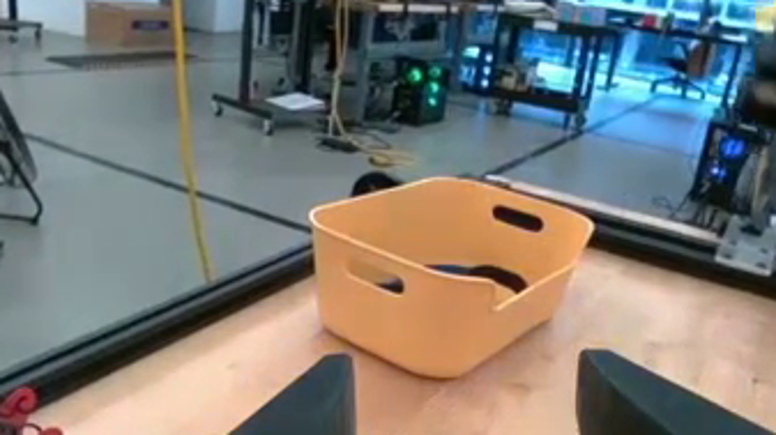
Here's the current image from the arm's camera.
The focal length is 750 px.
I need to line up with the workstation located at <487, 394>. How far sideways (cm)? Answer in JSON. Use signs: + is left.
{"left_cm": -4.6}
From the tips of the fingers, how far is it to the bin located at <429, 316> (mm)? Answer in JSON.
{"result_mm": 334}
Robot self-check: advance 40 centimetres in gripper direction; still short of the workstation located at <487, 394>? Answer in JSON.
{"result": false}
